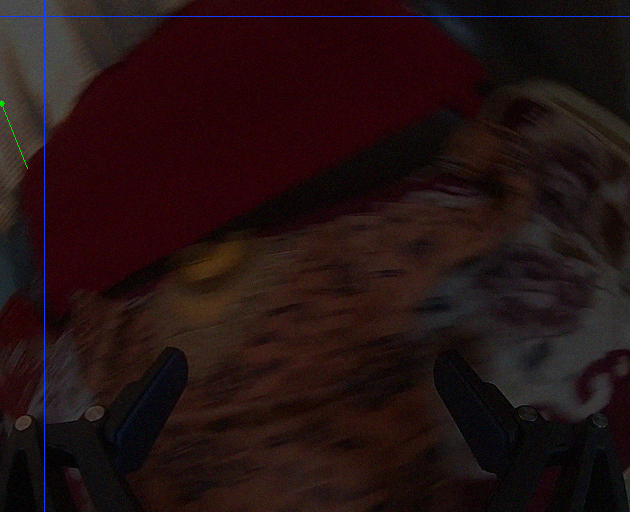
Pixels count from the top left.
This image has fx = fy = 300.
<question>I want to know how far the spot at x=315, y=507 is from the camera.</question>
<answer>6.9 inches</answer>
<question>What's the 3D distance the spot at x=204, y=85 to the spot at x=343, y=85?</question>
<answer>11.1 inches</answer>
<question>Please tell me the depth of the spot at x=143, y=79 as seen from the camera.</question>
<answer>20.3 inches</answer>
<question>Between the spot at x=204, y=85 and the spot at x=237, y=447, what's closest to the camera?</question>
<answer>the spot at x=237, y=447</answer>
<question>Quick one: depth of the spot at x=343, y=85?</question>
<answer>19.2 inches</answer>
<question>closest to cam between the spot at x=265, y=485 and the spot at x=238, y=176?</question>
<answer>the spot at x=265, y=485</answer>
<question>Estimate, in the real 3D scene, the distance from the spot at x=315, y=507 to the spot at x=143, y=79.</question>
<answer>31.7 inches</answer>
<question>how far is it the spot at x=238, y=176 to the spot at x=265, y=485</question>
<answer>19.6 inches</answer>
